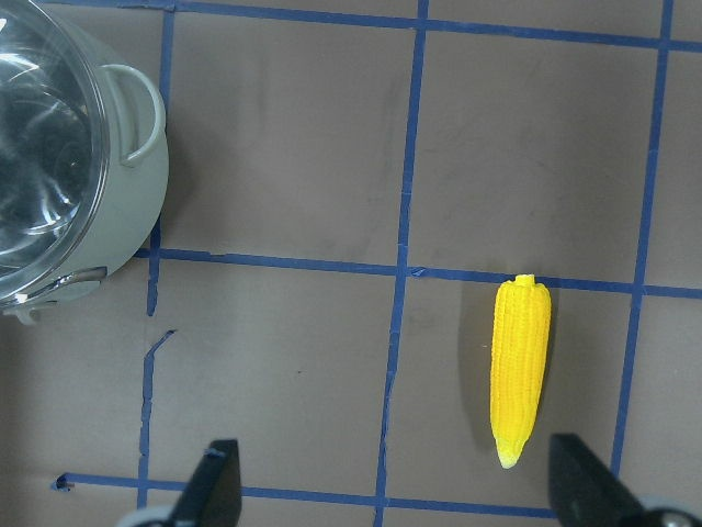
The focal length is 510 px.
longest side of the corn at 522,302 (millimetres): 183
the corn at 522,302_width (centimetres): 5
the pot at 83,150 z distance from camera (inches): 18
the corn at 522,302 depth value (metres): 0.46
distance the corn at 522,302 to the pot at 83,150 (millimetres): 412
